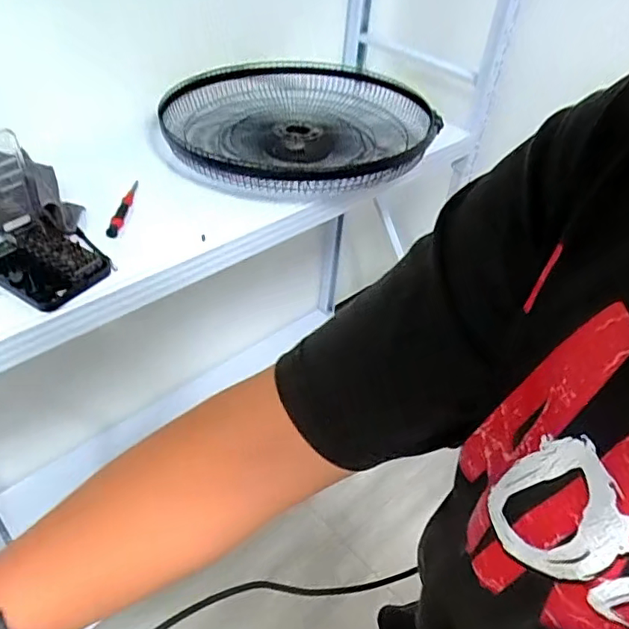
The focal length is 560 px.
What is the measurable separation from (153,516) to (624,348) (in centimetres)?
24.4

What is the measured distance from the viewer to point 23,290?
0.713 meters

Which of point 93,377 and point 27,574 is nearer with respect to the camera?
point 27,574

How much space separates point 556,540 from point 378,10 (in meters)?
1.481

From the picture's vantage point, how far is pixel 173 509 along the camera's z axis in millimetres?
304

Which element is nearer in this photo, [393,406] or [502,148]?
[393,406]

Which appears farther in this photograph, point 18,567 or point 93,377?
point 93,377

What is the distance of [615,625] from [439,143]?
1056 mm

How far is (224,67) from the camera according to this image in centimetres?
117.1

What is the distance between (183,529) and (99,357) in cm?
114.1

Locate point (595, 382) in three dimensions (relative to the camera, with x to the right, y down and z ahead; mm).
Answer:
(111, 27, 221)

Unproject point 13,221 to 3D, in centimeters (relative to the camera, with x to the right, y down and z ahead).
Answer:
(-41.4, -12.8, 76.6)

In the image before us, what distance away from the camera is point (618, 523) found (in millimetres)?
211

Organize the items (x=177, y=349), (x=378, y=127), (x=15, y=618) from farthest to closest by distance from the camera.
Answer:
(x=177, y=349) → (x=378, y=127) → (x=15, y=618)

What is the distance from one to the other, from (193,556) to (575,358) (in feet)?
0.738

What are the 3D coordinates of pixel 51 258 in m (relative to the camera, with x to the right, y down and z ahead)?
(-0.348, -0.075, 0.739)

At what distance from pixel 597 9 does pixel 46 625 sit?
1.466 m

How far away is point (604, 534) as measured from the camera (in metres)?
0.214

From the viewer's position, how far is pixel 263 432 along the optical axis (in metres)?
0.315

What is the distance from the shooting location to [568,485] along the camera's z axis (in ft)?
0.760

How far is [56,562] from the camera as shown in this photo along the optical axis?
29.7 centimetres

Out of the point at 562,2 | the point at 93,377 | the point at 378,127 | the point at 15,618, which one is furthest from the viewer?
the point at 93,377

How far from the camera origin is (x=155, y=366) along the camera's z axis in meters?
1.575
